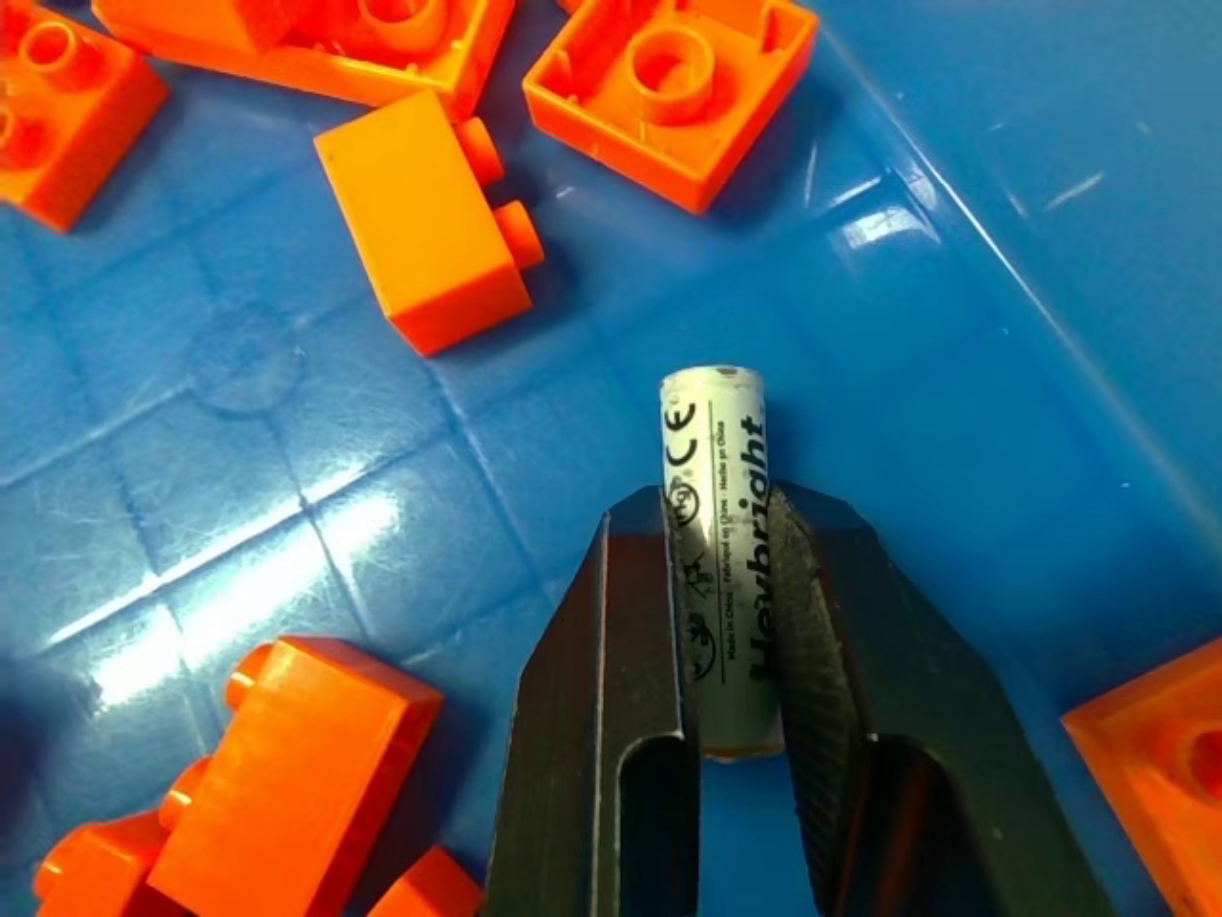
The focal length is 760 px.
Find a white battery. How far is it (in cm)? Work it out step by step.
Position in the image: (715, 430)
Edge pixels: (711, 366), (728, 758)
Size in the image = sqrt((728 - 711)^2 + (758 - 366)^2) = 392 px
True size ≈ 4.8 cm
Depth = focal length * true size / size in the image = 760 * 4.8 / 392 = 9.3 cm
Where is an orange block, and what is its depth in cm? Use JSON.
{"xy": [663, 90], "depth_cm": 11.3}
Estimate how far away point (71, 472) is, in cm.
11.7
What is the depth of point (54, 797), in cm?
10.7
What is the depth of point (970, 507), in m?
0.107
